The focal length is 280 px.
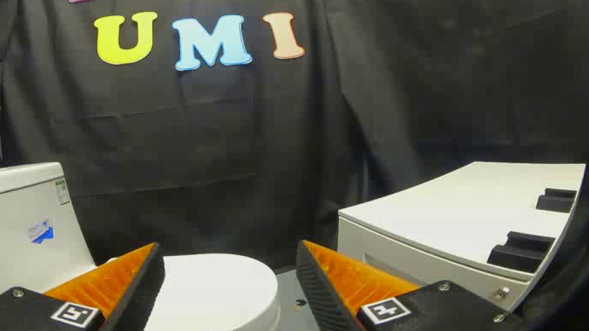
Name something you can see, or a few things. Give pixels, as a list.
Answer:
- white cabinet (448, 221)

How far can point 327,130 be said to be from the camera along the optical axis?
132.3 cm

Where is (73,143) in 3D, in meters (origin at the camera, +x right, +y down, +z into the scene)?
(-0.911, -0.075, 0.903)

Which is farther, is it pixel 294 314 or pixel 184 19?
pixel 184 19

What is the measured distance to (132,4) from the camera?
954mm

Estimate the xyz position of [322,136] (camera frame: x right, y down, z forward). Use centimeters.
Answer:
(13.7, -15.5, 134.6)

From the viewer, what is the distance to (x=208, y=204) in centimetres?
116.7

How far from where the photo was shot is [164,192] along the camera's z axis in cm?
108.4

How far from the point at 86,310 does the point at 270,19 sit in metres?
1.46

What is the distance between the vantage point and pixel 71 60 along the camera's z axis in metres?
0.86

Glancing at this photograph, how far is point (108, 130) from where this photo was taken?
0.97m

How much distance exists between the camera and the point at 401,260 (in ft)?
1.07

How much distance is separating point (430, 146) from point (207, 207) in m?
0.94

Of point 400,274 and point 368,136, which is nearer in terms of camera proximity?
point 400,274

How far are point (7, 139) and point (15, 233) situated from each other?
2.930 ft

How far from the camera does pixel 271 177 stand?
1.28 meters

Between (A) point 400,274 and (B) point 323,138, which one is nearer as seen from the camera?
(A) point 400,274

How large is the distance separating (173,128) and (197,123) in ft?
0.35
